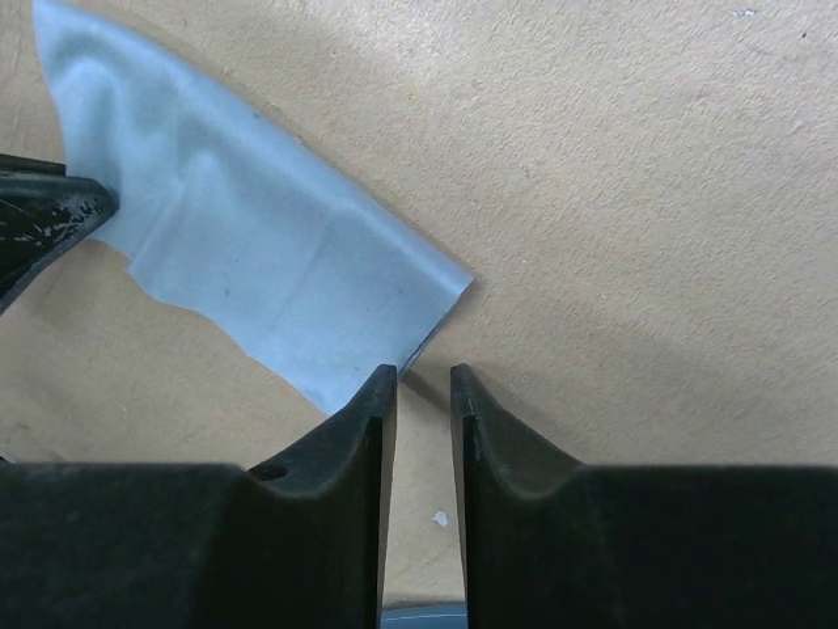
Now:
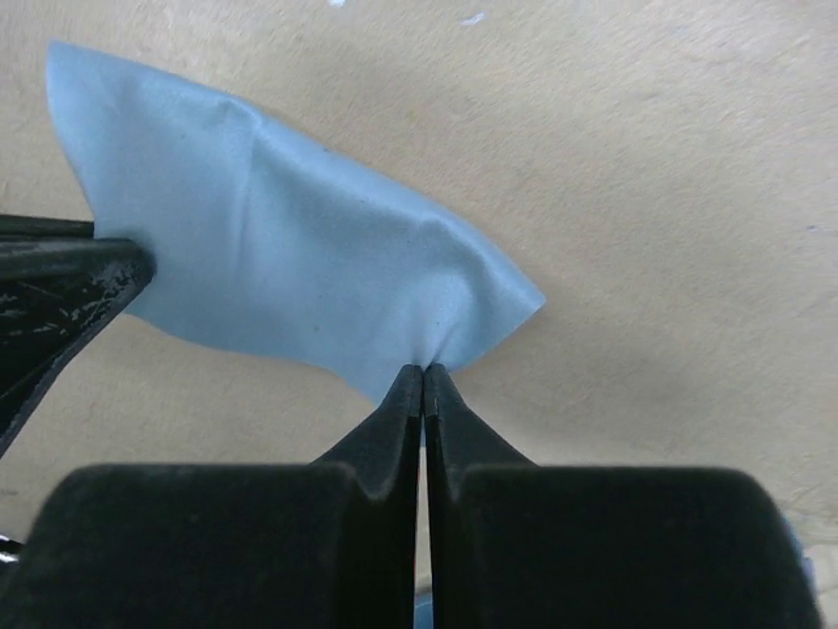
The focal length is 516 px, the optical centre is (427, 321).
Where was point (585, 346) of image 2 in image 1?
[586, 383]
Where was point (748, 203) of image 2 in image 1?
[812, 242]
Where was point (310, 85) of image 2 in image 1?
[307, 56]
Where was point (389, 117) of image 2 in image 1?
[387, 97]
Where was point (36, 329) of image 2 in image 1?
moved
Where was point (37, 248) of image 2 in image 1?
moved
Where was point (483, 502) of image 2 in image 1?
on the gripper
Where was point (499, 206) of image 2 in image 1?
[500, 210]
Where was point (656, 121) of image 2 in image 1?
[702, 127]
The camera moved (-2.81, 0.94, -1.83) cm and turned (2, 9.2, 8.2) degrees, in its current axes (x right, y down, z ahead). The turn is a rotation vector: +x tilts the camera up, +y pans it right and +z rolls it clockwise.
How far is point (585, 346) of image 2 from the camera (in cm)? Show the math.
Match in image 1: (586, 383)
Lens distortion: small
With the camera's turn undone = (586, 383) rotated by (-2, -9.2, -8.2) degrees = (508, 382)
Disparity in x = 508 - 585 = -77 px
Pixels from centre = 508 - 427 = 81 px
Depth = (focal length * move right - pixels from centre * move ahead) / disparity = (516 * (-2.81) - 81 * (-1.83)) / (-77) = (-1449.96 - (-148.23)) / (-77) = -1301.73 / (-77) = 16.9 cm
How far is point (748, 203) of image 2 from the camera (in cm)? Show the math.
Match in image 1: (812, 242)
Lens distortion: small
With the camera's turn undone = (812, 242) rotated by (-2, -9.2, -8.2) degrees = (682, 224)
Disparity in x = 682 - 748 = -66 px
Pixels from centre = 682 - 427 = 255 px
Depth = (focal length * move right - pixels from centre * move ahead) / disparity = (516 * (-2.81) - 255 * (-1.83)) / (-66) = (-1449.96 - (-466.65)) / (-66) = -983.31 / (-66) = 14.9 cm
